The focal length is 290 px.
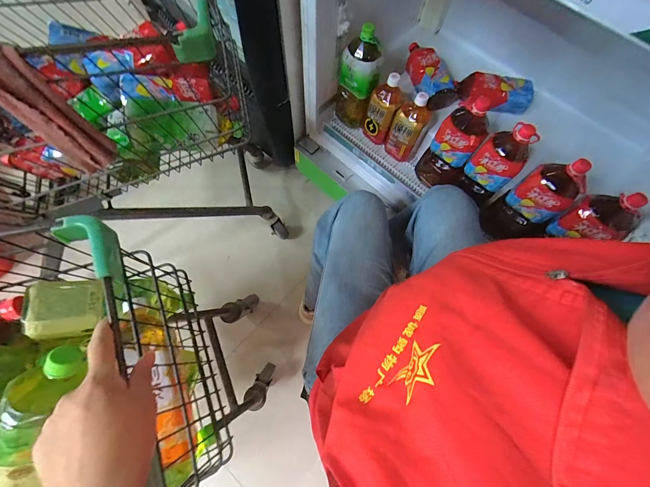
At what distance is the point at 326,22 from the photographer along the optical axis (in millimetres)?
704

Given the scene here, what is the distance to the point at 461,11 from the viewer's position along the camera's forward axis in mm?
814

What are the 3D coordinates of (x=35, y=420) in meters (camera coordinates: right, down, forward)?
(-0.315, 0.193, 0.317)

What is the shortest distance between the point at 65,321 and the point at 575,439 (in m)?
0.54

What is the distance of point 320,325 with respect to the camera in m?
0.59

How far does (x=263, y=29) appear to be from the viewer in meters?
0.67

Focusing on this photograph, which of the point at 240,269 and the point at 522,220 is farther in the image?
the point at 240,269

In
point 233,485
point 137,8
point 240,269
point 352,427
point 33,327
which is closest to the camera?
point 352,427

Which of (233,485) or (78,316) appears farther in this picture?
(233,485)

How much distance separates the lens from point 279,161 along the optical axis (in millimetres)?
1173

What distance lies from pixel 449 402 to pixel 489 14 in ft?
3.43

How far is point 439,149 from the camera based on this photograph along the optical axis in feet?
2.59

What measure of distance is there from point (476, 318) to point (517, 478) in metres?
0.10

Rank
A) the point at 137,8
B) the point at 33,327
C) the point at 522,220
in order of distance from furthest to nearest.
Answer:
the point at 522,220 > the point at 137,8 > the point at 33,327

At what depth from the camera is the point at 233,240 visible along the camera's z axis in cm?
112.0

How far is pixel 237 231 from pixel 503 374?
3.485 feet

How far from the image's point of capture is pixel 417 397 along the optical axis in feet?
0.62

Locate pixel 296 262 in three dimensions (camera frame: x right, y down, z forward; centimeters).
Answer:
(-11.8, 7.8, 119.5)

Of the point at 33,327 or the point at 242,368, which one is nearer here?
the point at 33,327

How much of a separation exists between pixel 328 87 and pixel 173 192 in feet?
2.34

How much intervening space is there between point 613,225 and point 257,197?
1.05 meters

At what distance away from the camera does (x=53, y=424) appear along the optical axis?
231 mm

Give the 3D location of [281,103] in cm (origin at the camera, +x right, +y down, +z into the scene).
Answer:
(-13.3, -43.4, 90.1)
